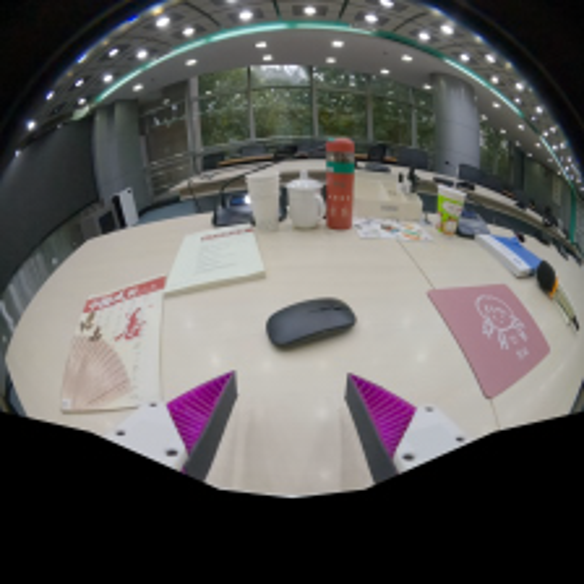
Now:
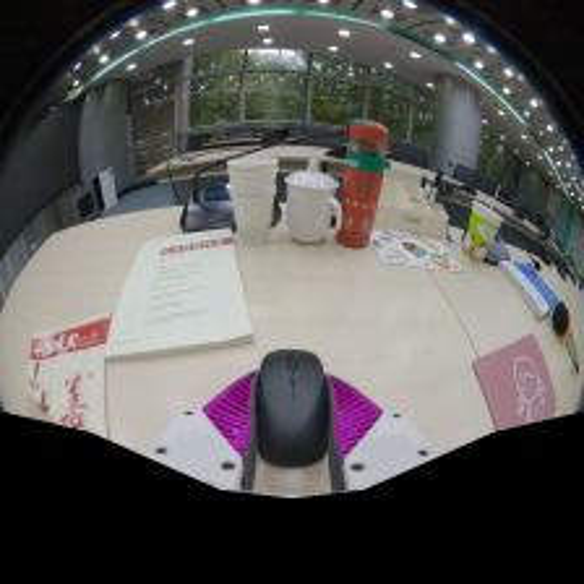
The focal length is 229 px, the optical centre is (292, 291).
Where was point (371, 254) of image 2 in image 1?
[352, 233]
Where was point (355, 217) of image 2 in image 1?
[336, 207]
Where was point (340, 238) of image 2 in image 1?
[329, 224]
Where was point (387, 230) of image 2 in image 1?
[368, 217]
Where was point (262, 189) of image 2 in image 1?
[270, 192]
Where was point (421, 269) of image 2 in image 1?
[392, 240]
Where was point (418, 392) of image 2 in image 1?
[375, 302]
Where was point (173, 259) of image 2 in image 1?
[211, 241]
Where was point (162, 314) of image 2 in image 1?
[207, 268]
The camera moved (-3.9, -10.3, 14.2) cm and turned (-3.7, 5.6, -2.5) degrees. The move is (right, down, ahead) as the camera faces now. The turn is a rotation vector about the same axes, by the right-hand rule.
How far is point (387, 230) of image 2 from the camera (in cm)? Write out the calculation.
Match in image 1: (368, 217)
Lens distortion: too large to triangulate
Depth: about 46.4 cm
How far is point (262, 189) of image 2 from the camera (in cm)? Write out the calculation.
Match in image 1: (270, 192)
Lens distortion: too large to triangulate
Depth: about 31.6 cm
